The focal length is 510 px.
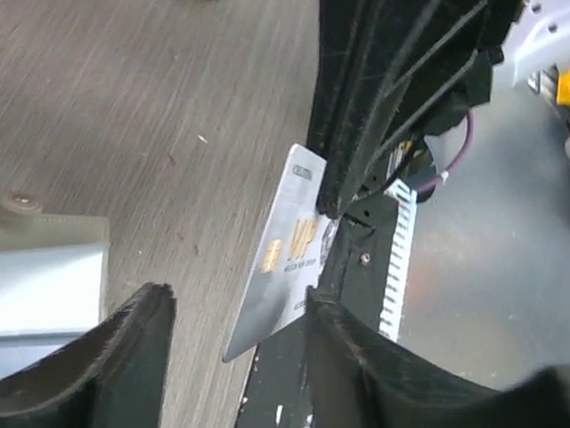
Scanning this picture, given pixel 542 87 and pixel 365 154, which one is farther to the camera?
pixel 542 87

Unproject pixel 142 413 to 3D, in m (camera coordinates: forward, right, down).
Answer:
(0.105, -0.031, 0.043)

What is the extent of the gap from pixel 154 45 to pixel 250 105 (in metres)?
0.094

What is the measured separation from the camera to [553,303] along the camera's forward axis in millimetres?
595

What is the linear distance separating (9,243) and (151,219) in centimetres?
9.7

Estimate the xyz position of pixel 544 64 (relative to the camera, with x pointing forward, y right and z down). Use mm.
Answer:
(383, 187, -108)

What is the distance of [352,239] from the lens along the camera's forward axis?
0.458m

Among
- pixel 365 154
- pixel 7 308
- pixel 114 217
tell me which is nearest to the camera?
pixel 365 154

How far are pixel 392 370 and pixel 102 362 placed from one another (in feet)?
0.158

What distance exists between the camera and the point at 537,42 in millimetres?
368

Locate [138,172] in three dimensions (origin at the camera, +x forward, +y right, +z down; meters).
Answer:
(0.369, -0.108, -0.030)

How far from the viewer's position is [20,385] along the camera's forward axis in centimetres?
7.0

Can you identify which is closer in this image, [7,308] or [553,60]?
[7,308]

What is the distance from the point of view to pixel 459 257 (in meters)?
0.534

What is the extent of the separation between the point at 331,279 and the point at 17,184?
25.1 cm

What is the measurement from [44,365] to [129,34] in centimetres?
37.4

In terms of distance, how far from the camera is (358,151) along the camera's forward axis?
5.68 inches

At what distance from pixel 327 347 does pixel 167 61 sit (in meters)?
0.360

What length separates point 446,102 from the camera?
0.386 metres

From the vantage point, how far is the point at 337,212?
15.4 centimetres

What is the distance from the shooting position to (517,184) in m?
0.634

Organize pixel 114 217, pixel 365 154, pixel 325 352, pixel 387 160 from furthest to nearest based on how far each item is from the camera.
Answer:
pixel 387 160
pixel 114 217
pixel 365 154
pixel 325 352

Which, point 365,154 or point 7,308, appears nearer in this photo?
point 365,154
